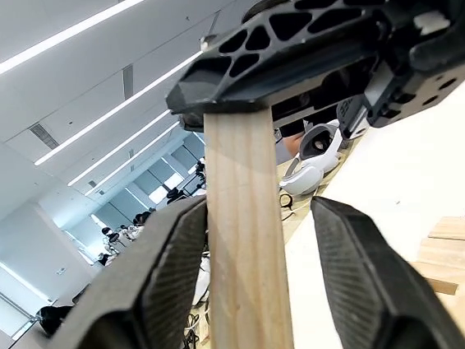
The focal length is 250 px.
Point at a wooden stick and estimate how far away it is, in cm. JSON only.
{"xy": [250, 333], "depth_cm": 7.7}
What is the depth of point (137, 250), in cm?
6.2
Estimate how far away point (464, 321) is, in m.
0.214
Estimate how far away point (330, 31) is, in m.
0.089
